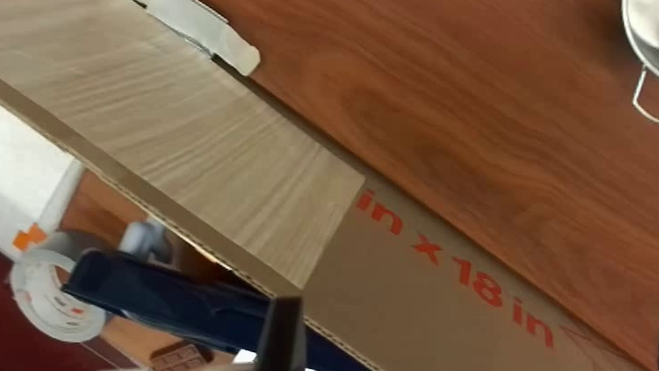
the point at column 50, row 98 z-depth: 34.1 cm
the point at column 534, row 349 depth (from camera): 39.3 cm
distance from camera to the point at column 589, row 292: 43.4 cm
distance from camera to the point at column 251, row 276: 31.3 cm
